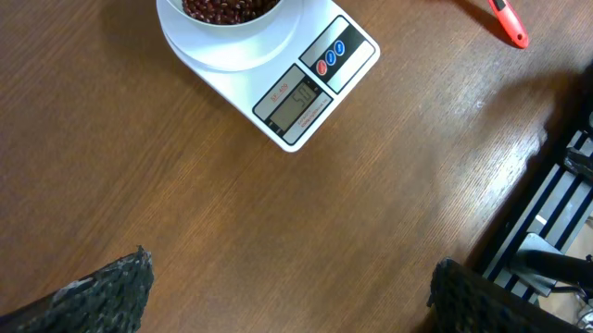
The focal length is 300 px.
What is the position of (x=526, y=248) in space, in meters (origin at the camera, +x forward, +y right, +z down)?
(0.303, 0.233, 0.083)

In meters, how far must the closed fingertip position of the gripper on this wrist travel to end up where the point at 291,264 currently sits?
0.23

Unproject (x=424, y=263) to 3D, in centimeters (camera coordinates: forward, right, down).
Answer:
(32.1, 13.7, 10.3)

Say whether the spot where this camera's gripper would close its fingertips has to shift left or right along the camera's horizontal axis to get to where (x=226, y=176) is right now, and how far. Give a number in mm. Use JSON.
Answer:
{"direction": "left", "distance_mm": 73}

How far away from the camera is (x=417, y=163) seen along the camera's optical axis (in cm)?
33.0

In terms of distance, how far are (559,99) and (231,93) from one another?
1.226 ft

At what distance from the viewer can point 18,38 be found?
32.0 cm

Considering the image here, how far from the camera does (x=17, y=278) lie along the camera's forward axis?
0.30 meters

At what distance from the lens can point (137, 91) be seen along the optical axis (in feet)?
1.05

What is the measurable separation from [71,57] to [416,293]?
17.63 inches

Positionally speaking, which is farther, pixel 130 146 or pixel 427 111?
pixel 427 111

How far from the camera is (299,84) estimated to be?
0.31m

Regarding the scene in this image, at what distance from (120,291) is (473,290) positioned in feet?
0.30

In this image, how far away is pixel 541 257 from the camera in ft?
0.95

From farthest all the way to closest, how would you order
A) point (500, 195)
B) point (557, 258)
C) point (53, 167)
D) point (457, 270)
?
1. point (500, 195)
2. point (53, 167)
3. point (557, 258)
4. point (457, 270)

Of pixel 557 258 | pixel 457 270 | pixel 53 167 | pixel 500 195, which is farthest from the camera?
pixel 500 195

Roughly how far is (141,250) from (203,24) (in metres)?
0.23

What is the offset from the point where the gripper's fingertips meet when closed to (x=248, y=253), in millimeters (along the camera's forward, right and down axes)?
(216, -49, 56)

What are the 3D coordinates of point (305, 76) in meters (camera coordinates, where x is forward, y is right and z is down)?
(0.311, 0.008, -0.094)

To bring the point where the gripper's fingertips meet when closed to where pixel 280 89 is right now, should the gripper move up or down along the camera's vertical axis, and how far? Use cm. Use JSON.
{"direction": "up", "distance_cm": 11.3}

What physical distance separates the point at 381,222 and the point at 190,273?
20.6 cm

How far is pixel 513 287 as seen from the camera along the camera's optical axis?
30.5 cm

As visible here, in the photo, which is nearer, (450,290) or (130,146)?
(450,290)

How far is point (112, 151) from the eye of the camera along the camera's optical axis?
0.31 metres

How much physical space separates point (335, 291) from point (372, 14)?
1.018 feet

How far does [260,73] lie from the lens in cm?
30.5

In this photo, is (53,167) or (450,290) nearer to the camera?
(450,290)
